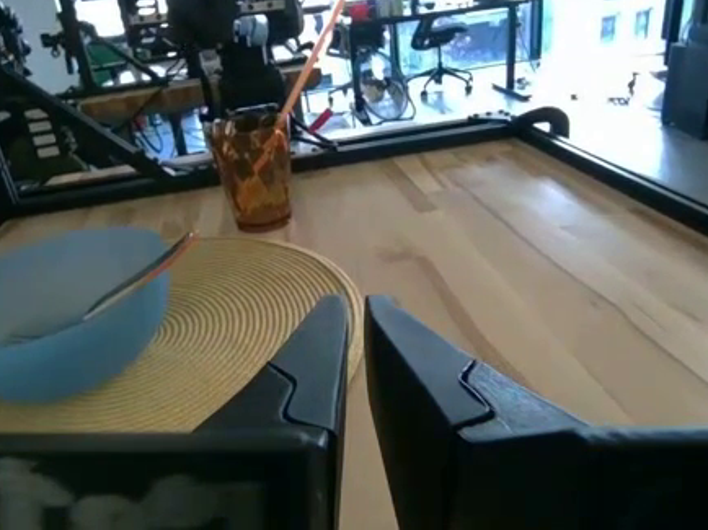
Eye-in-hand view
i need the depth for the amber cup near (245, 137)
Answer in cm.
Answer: 52.6 centimetres.
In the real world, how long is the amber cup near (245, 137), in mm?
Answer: 123 millimetres.
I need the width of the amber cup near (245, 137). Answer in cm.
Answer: 7.3 centimetres.
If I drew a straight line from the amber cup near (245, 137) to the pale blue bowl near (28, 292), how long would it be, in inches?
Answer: 9.4 inches.
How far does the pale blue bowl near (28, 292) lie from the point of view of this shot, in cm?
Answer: 42.7 centimetres.
